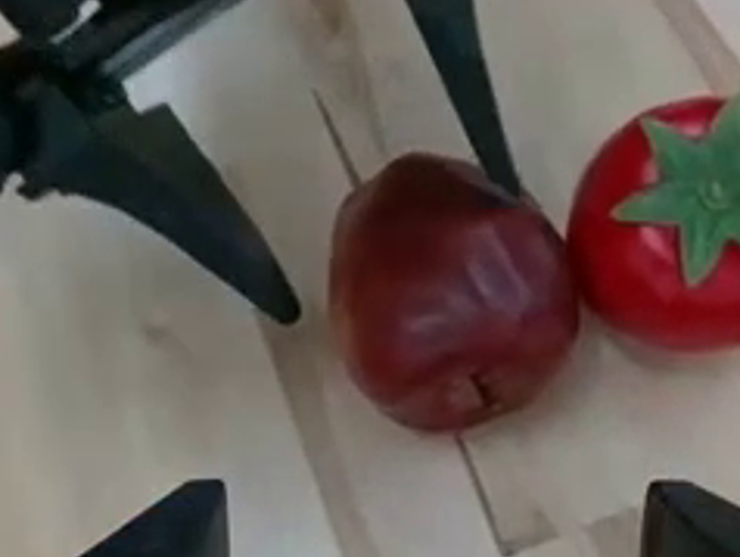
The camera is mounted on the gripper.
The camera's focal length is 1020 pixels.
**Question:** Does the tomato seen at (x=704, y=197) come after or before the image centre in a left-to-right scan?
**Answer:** after

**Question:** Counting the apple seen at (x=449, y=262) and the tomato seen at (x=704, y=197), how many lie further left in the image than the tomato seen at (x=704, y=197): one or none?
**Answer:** one

